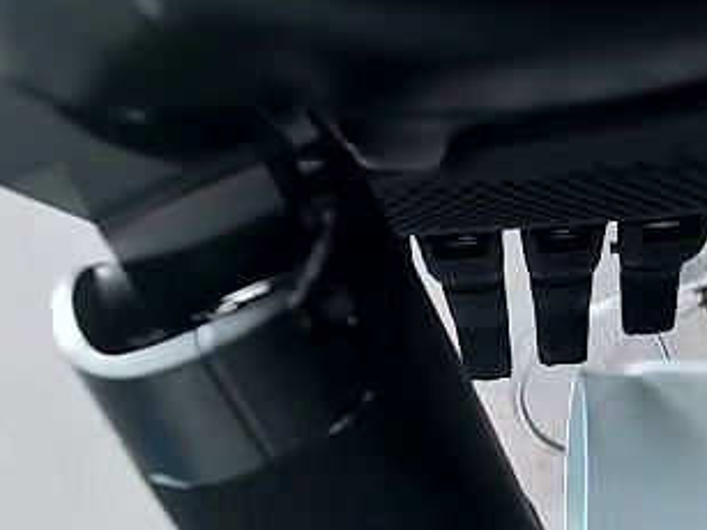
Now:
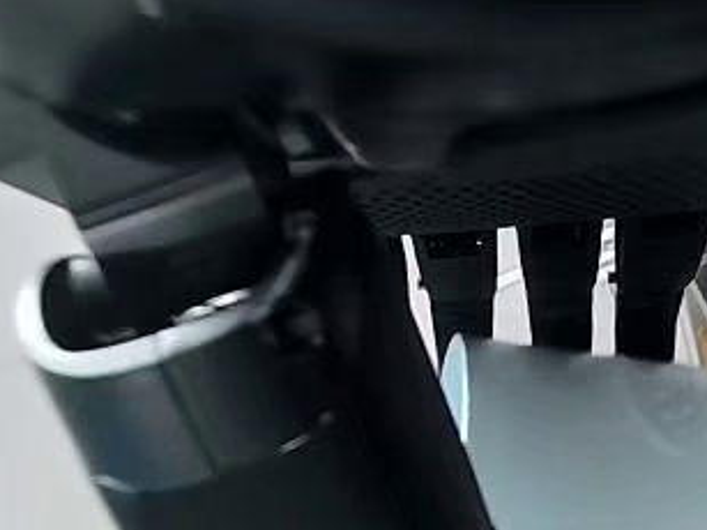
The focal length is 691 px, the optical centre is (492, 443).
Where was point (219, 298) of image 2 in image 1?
moved
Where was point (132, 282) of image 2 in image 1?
on the gripper
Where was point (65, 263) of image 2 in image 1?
on the gripper
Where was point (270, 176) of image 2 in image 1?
on the gripper
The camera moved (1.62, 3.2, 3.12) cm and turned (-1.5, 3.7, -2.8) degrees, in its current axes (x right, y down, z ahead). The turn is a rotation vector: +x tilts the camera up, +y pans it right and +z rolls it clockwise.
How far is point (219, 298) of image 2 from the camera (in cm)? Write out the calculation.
Same point in image 1: it moved, so can't triangulate
Estimated depth ≈ 6.2 cm
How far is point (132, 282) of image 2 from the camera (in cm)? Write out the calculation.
Same point in image 1: it moves with the camera, so can't triangulate
Estimated depth ≈ 6.3 cm
